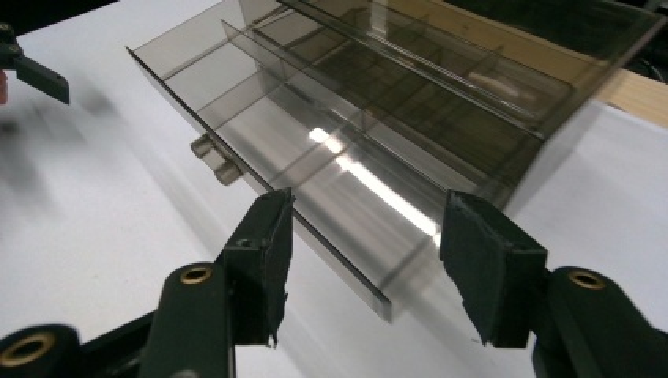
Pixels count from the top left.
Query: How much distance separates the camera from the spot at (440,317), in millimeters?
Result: That's 196 millimeters.
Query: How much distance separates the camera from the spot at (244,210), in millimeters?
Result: That's 249 millimeters.
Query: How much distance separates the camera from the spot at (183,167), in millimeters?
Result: That's 278 millimeters.
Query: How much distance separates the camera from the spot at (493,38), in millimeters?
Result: That's 258 millimeters.
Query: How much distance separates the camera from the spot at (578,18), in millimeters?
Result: That's 214 millimeters.
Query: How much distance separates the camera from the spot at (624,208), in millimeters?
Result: That's 228 millimeters.
